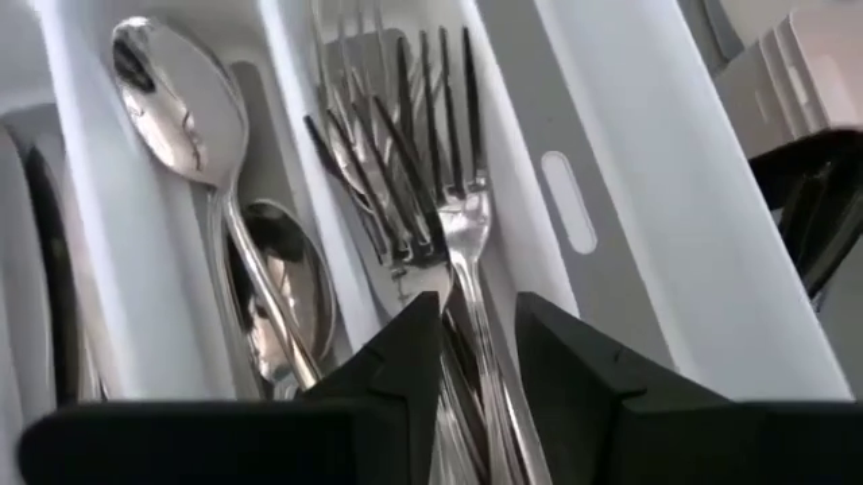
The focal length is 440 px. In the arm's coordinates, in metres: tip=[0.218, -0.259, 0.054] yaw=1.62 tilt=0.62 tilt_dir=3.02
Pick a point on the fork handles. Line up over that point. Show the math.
Fork handles: at (478, 315)
Going straight down, the gripper lands at: (452, 322)
Offset right in the image ≈ 0.008 m
Offset up in the image ≈ 0.002 m
Image right, in the arm's axes = (cos(yaw), sin(yaw)) = (cos(1.62), sin(1.62)) = (-0.049, 0.999)
Image up, in the arm's axes = (-sin(yaw), cos(yaw)) = (-0.999, -0.049)
Move = offset right × image right + offset up × image up = 0.008 × (-0.049, 0.999) + 0.002 × (-0.999, -0.049) = (-0.002, 0.008) m
Target = tip + move = (0.218, -0.259) + (-0.002, 0.008) = (0.216, -0.251) m
Length of the move = √((-0.002)² + 0.008²) = 0.008 m
Lined up before moving (within 0.02 m)? 0.008 < 0.02, so yes
